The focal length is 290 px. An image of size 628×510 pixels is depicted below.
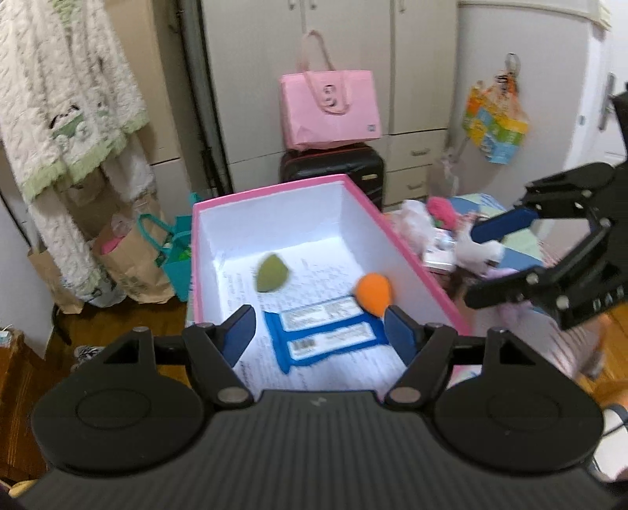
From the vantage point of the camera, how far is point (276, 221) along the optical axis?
0.40m

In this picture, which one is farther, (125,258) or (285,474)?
(125,258)

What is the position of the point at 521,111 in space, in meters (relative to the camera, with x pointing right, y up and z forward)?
(0.725, 0.461, 0.771)

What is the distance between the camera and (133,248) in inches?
32.54

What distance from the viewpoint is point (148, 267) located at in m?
0.88

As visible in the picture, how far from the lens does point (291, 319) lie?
0.32 m

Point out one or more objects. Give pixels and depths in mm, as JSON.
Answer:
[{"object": "pink box", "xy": [274, 188], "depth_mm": 365}, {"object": "pink tote", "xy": [329, 110], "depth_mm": 888}, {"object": "orange sponge", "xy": [373, 292], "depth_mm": 310}, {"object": "green sponge", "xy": [271, 272], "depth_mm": 388}, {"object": "black suitcase", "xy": [334, 165], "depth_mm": 926}]

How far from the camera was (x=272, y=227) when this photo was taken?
400 mm

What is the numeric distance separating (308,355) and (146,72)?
104.8cm

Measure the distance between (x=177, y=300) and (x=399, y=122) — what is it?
1.22 metres

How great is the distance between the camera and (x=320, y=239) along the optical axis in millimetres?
440

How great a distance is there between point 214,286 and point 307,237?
0.15 metres

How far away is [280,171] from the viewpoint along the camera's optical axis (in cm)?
99.4

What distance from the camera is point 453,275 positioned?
1.213 ft

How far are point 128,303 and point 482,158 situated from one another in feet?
5.63

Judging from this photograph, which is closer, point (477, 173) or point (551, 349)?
point (551, 349)

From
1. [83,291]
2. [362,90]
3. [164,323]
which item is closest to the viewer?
[83,291]

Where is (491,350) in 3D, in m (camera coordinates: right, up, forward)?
(0.053, -0.033, 0.073)
